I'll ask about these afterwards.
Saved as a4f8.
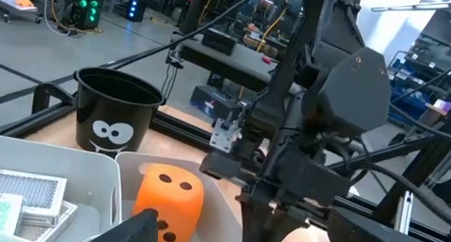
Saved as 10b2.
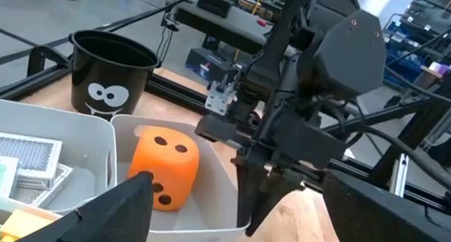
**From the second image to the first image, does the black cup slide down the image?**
yes

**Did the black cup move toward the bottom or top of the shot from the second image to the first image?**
bottom

